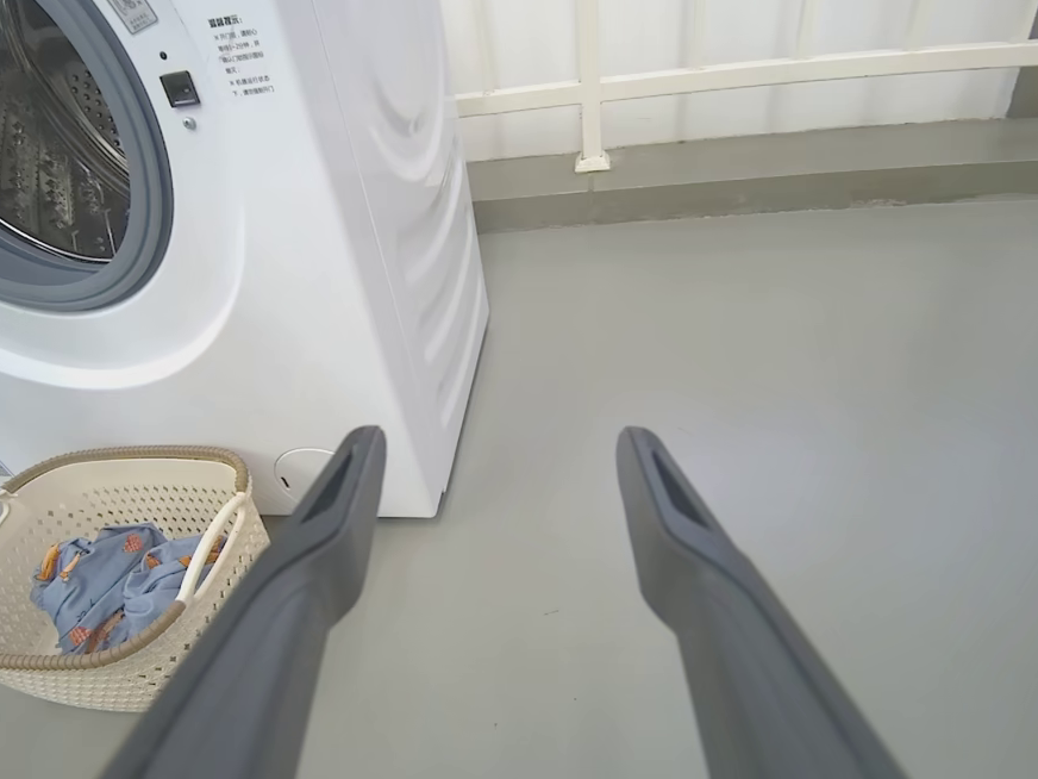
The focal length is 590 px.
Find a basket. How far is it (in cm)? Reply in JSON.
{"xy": [177, 488], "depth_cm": 59.7}
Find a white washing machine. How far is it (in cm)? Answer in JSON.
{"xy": [87, 318], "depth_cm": 51.8}
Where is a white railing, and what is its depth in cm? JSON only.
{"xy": [591, 89], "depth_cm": 106.7}
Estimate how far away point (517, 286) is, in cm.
99.4
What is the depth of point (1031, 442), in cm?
58.1
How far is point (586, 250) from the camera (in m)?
1.06
